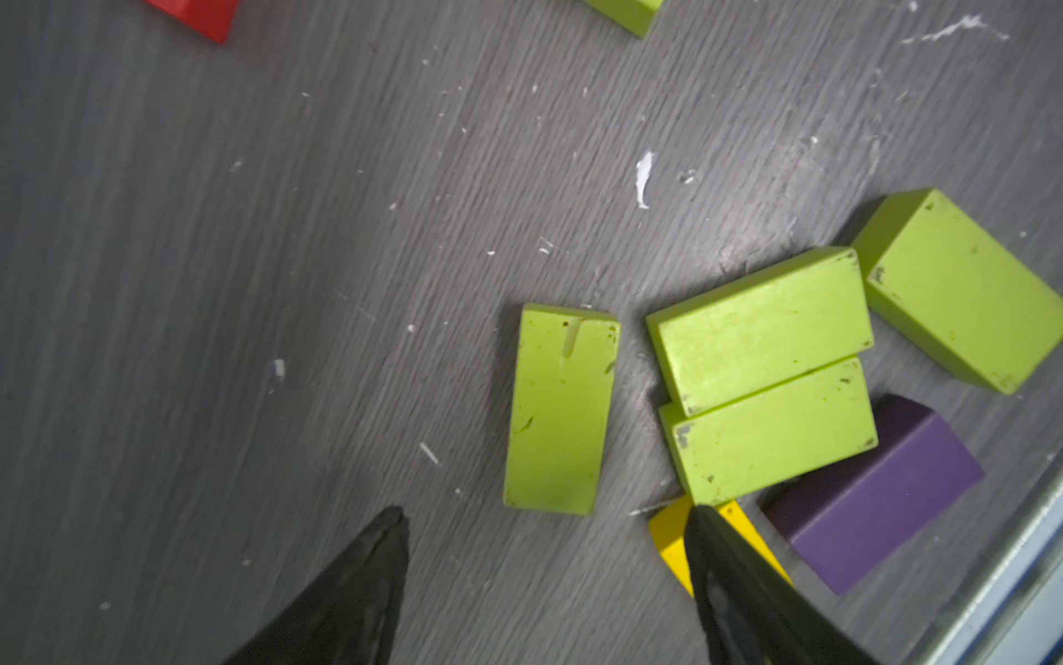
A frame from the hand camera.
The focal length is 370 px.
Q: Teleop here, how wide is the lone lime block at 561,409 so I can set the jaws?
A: Looks like 2.9 centimetres.
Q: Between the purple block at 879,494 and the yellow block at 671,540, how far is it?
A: Straight line: 6.7 centimetres.
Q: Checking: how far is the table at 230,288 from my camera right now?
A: Roughly 12.0 centimetres from the viewpoint.
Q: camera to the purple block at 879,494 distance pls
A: Estimated at 11.8 centimetres.
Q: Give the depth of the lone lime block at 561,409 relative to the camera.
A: Roughly 11.2 centimetres from the viewpoint.
